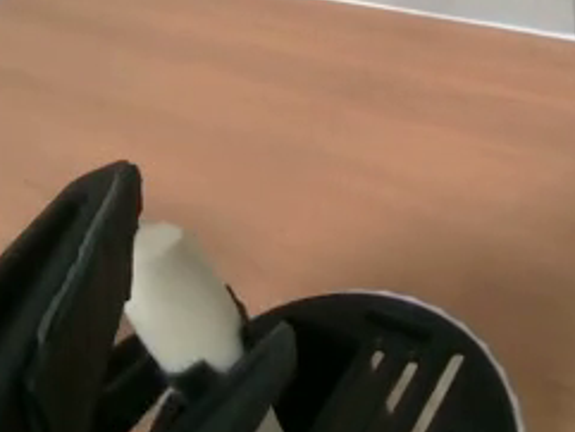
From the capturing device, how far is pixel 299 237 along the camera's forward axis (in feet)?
2.125

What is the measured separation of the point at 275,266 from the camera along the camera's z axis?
63.3 cm

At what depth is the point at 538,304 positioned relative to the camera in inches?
20.95

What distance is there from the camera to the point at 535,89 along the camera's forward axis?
686 millimetres

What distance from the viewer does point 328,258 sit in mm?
622

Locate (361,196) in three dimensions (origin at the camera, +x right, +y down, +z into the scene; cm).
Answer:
(6.4, -1.7, 65.8)

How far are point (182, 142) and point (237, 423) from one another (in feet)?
1.875

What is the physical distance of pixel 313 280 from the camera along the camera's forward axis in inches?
23.94

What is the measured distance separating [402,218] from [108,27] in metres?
0.521

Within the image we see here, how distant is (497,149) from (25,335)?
1.988 feet

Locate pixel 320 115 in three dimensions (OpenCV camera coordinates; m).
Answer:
(0.034, -0.097, 0.751)

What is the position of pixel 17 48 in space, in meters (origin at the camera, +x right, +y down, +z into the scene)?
(-0.329, -0.208, 1.012)

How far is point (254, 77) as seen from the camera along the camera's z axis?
82.3cm

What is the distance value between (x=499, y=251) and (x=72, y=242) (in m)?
0.513

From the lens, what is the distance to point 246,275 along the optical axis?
0.634m

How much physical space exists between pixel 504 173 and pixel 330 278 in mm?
168

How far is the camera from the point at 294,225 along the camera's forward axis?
2.160 feet
